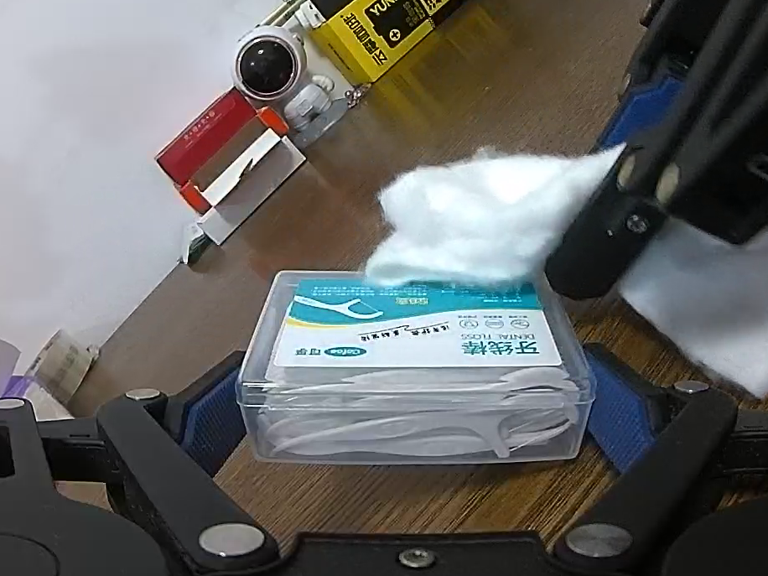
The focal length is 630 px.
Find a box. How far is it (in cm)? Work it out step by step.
Position in the image: (357, 371)
Opposite edges: (243, 366), (590, 371)
Size in the image = sqrt((590 - 243)^2 + (371 - 366)^2) = 347 px
True size ≈ 7.2 cm
Depth = focal length * true size / size in the image = 630 * 7.2 / 347 = 13.1 cm
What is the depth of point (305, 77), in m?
0.557
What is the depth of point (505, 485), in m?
0.153
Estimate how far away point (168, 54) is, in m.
0.552
